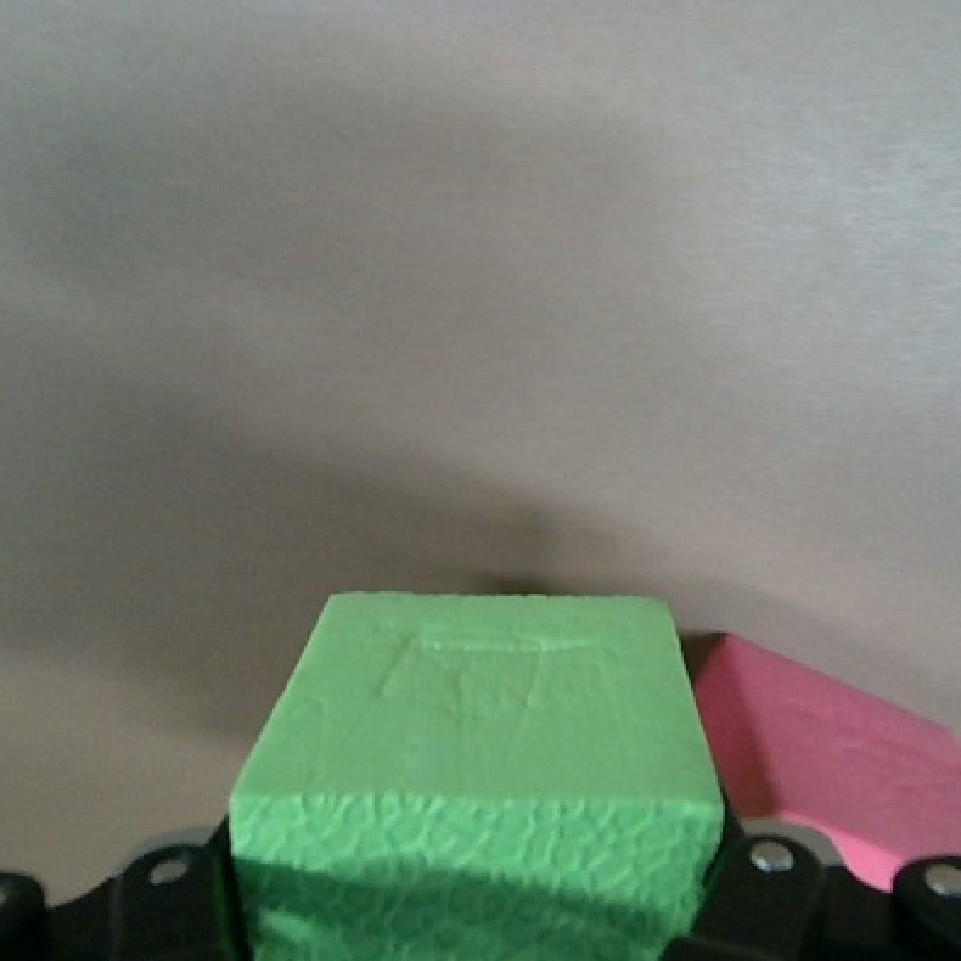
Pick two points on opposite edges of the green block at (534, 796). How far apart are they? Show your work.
Real size ≈ 6.1 cm
Endpoints: (232, 796), (718, 796)
Size in pixels = 718 − 232 = 486 px
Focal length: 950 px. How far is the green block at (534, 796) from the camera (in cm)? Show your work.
Distance from the camera = focal length × real size / size in pixels = 950 × 6.1 / 486 = 11.9 cm
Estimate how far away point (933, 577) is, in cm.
20.6
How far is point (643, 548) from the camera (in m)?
0.206
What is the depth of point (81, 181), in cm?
18.8
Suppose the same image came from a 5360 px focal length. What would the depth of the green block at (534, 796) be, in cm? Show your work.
Distance from the camera = focal length × real size / size in pixels = 5360 × 6.1 / 486 = 67.3 cm
